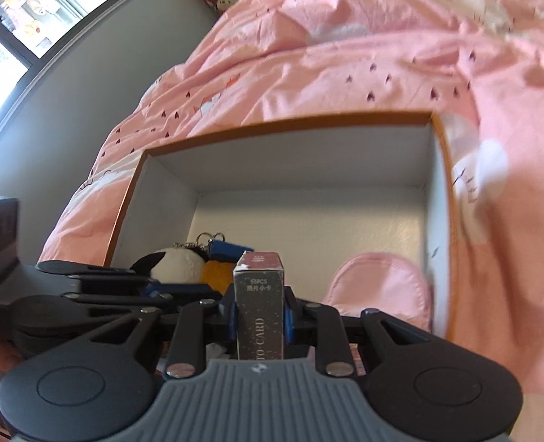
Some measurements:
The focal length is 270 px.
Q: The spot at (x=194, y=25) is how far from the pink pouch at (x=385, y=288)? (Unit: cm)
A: ~184.3 cm.
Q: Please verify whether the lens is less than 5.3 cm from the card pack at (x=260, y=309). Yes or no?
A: No.
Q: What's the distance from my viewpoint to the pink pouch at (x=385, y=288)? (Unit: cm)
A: ~18.2 cm.
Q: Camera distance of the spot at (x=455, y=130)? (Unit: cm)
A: ~23.3 cm.
